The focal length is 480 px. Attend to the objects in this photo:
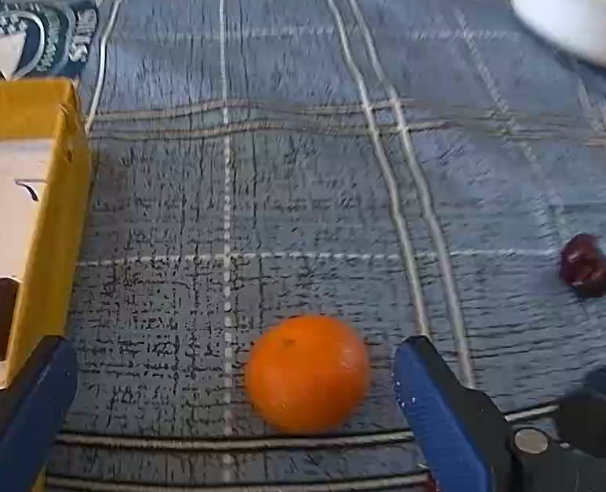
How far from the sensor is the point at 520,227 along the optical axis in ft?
0.658

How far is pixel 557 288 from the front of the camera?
186 millimetres

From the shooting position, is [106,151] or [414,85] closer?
[106,151]

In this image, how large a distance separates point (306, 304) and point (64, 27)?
9.09 inches

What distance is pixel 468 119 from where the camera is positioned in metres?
0.234

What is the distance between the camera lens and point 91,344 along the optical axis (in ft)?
0.507

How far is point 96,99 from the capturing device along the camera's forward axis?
22.2cm

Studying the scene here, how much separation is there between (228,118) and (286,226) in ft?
0.219

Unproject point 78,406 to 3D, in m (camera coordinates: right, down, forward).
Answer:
(-0.072, 0.055, 0.142)

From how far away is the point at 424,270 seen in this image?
18.4 cm

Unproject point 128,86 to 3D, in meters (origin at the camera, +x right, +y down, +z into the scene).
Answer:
(-0.089, -0.082, 0.228)

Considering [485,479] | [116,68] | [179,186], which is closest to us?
[485,479]

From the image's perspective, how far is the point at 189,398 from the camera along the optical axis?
14.9 cm

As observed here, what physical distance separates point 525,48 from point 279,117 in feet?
0.606

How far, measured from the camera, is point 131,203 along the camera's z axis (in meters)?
0.188

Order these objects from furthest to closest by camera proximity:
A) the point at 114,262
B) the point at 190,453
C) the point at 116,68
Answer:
1. the point at 116,68
2. the point at 114,262
3. the point at 190,453

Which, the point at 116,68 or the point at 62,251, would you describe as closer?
the point at 62,251

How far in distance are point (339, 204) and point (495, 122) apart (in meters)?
0.107

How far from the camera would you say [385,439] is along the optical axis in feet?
0.487

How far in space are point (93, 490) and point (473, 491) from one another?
0.376 ft

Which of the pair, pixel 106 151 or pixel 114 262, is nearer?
pixel 114 262

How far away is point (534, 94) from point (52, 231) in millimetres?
262

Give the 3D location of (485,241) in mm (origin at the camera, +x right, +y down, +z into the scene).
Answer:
(78, -1, 195)
